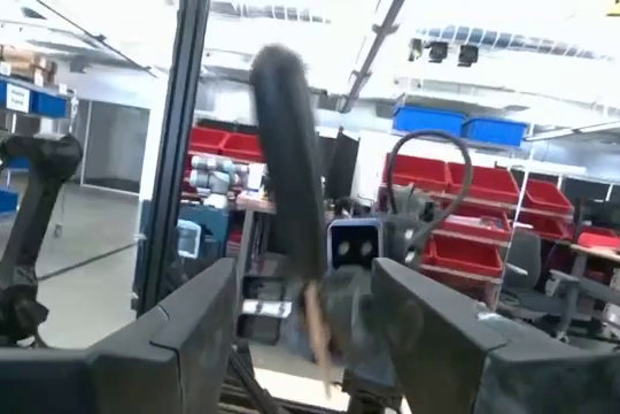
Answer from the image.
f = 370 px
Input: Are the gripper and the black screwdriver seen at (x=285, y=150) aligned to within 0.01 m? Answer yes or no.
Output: no
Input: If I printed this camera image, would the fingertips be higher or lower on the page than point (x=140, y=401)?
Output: higher
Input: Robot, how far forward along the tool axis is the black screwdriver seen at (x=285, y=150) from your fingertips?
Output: approximately 0.072 m
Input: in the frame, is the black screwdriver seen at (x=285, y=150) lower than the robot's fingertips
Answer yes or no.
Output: no
